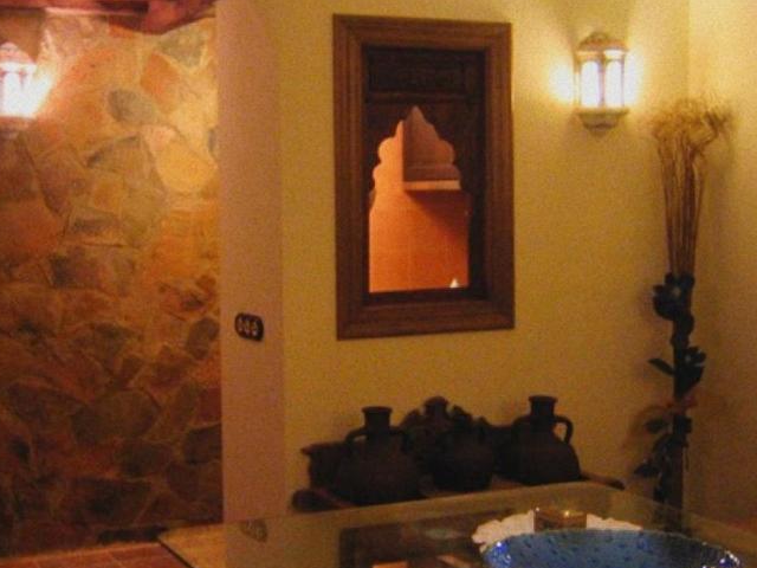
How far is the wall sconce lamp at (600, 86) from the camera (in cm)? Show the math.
Edge pixels: (601, 31), (600, 131)
Real size ≈ 33.5 cm
Size in the image = √((601 − 600)² + (131 − 31)²) = 100 px
Focal length ≈ 1270 px
Distance = focal length × real size ÷ size in the image = 1270 × 33.5 ÷ 100 = 425.4 cm
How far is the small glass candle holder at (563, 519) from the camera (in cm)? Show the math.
Edge pixels: (533, 519), (587, 516)
Real size ≈ 10.9 cm
Size in the image = √((587 − 533)² + (519 − 516)²) = 54 px
Distance = focal length × real size ÷ size in the image = 1270 × 10.9 ÷ 54 = 256.4 cm
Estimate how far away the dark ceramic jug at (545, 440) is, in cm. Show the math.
Edge pixels: (544, 394), (544, 485)
Real size ≈ 28.7 cm
Size in the image = 485 − 394 = 91 px
Distance = focal length × real size ÷ size in the image = 1270 × 28.7 ÷ 91 = 400.5 cm
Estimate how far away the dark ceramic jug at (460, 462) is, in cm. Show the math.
Edge pixels: (465, 422), (464, 493)
Real size ≈ 21.8 cm
Size in the image = √((465 − 464)² + (493 − 422)²) = 71 px
Distance = focal length × real size ÷ size in the image = 1270 × 21.8 ÷ 71 = 389.9 cm
